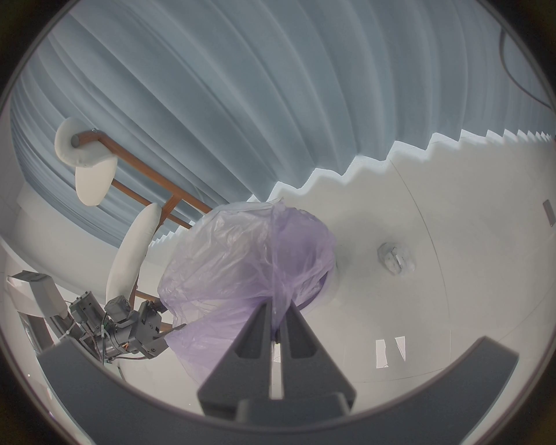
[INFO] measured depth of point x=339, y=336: 342 millimetres
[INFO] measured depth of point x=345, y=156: 520 millimetres
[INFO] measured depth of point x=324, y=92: 330 millimetres
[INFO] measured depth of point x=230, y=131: 497 millimetres
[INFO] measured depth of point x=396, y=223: 400 millimetres
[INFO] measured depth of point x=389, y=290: 333 millimetres
